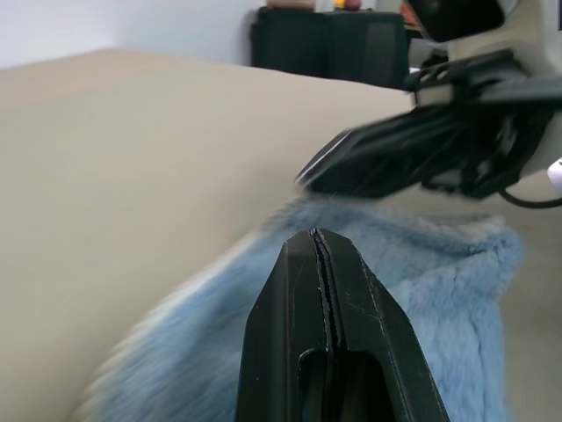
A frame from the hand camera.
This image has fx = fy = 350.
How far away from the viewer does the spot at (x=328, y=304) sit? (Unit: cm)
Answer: It's 6.5 cm away.
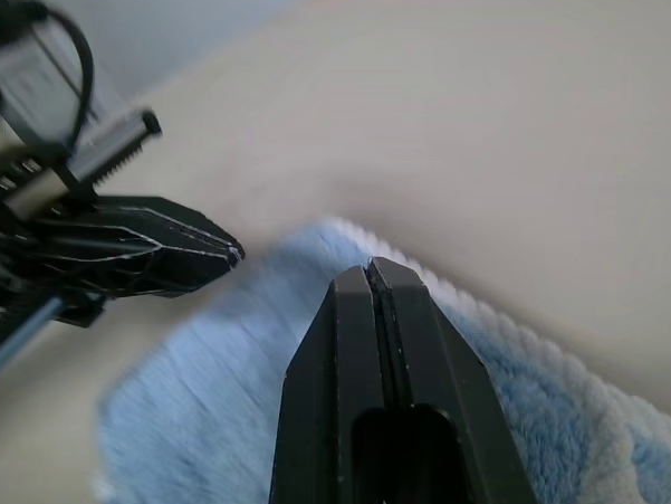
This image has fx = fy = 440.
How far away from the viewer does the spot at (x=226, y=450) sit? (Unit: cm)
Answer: It's 13.1 cm away.
